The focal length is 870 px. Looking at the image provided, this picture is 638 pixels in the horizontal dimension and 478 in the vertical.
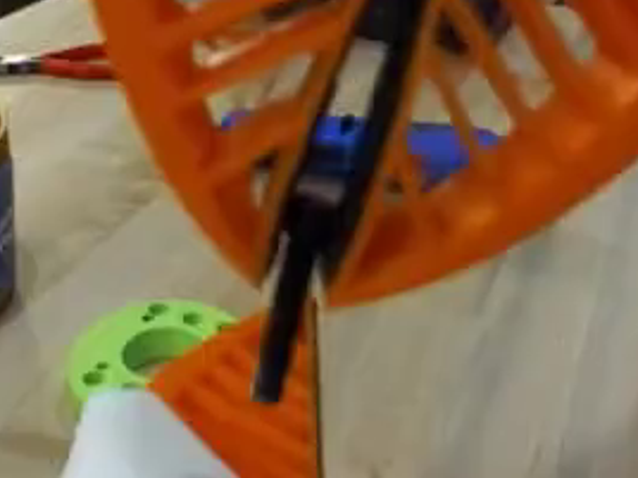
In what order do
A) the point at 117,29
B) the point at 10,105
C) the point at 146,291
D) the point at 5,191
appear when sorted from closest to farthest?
the point at 117,29 → the point at 5,191 → the point at 146,291 → the point at 10,105

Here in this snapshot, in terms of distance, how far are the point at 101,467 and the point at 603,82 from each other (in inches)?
3.38

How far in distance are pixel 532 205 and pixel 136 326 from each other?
0.322 m

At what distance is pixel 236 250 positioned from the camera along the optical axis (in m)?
0.135

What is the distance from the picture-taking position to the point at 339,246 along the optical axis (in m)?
0.138

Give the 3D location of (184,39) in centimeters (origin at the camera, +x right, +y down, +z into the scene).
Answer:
(-1.9, -2.8, 12.2)

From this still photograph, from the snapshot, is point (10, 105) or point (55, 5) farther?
point (55, 5)

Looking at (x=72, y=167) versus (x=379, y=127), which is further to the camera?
(x=72, y=167)

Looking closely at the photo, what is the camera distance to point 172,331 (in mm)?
423

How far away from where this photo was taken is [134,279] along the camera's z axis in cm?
49.2

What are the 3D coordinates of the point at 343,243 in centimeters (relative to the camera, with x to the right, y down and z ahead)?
(0.4, 0.1, 13.6)

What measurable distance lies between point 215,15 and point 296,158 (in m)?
0.023

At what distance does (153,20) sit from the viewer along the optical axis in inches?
4.71

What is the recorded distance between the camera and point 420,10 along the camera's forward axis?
0.403 feet

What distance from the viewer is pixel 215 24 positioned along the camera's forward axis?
12.1 cm

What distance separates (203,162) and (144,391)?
1.36 inches

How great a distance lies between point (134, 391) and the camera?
12.5cm

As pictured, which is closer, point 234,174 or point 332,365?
point 234,174

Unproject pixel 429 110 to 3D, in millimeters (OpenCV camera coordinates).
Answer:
(89, -103, 705)

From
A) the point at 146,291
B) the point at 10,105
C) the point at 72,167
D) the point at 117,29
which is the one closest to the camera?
the point at 117,29

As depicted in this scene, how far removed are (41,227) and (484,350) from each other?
280mm

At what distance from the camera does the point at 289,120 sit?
0.415 ft

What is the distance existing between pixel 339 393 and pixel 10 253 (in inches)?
7.29
